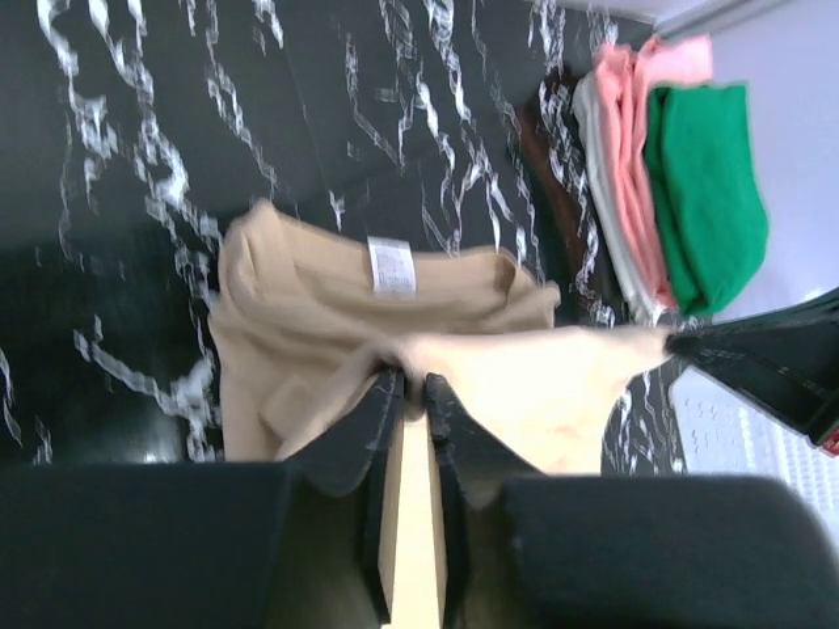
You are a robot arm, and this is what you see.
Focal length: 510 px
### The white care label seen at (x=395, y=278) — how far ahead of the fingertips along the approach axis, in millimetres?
118 mm

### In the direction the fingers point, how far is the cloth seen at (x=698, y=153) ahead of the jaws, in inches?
11.7 in

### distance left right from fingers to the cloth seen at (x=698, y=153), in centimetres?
Right 23.0 cm

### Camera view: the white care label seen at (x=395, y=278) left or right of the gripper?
Left

